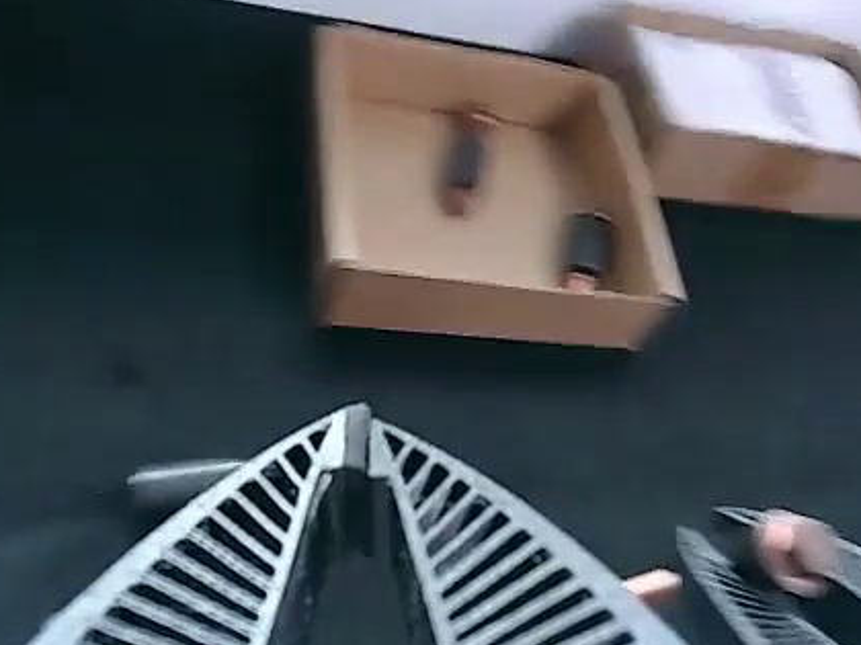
Compared to 3.4 inches, is the cardboard box wider? Yes.
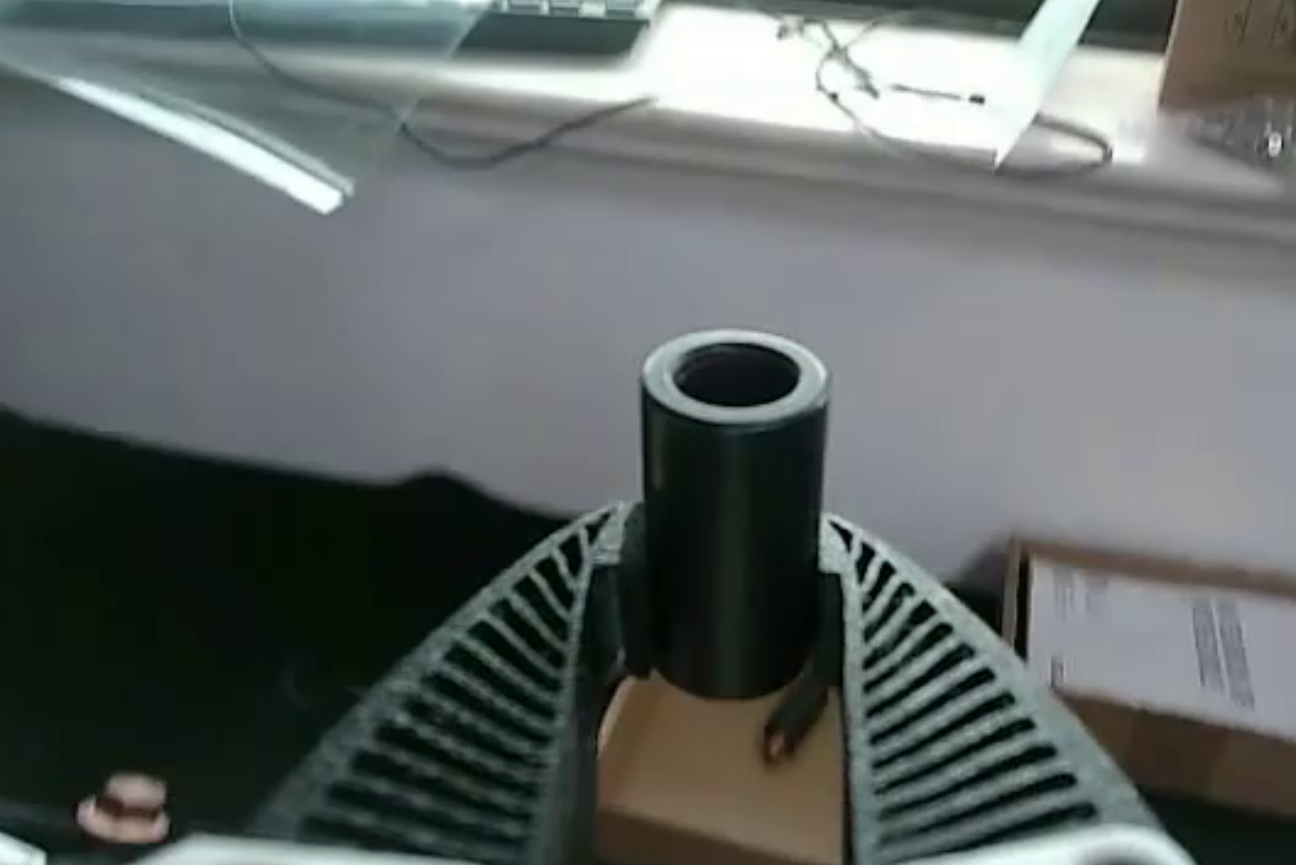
Compared to 2 inches, is the black sleeve wider? No.
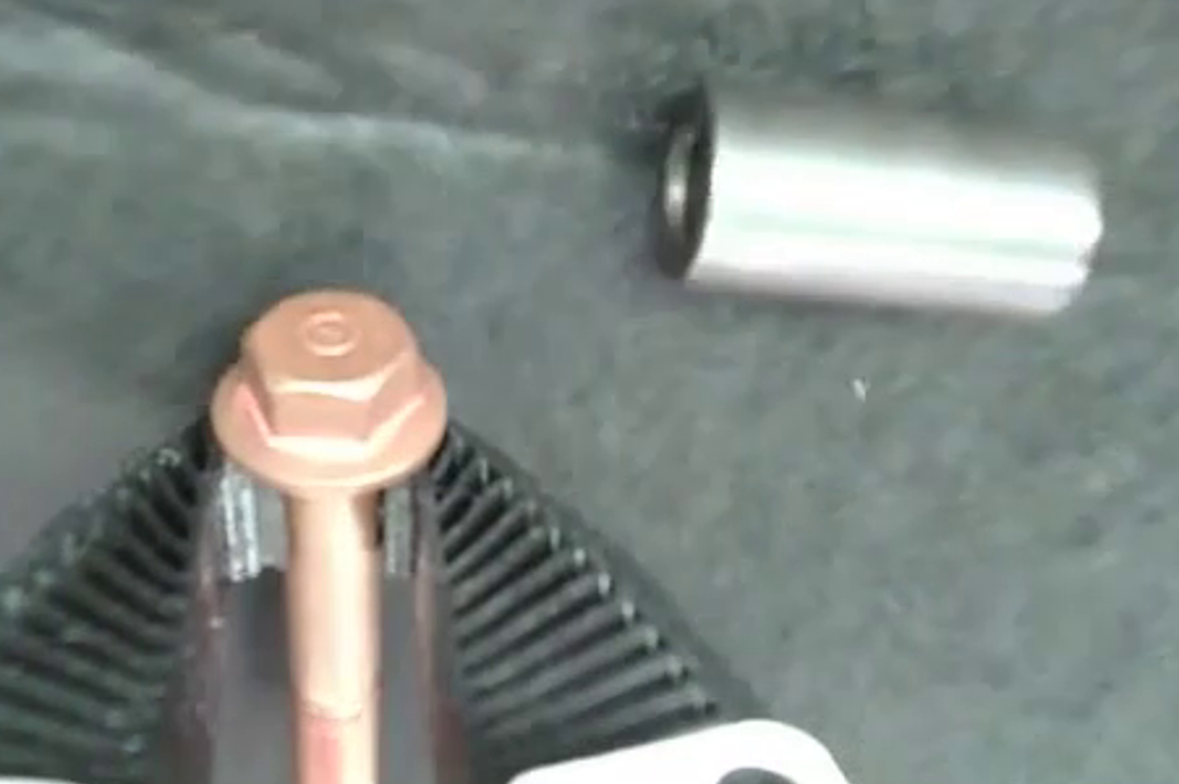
Compared to 1.1 inches, is the grey sleeve wider? No.
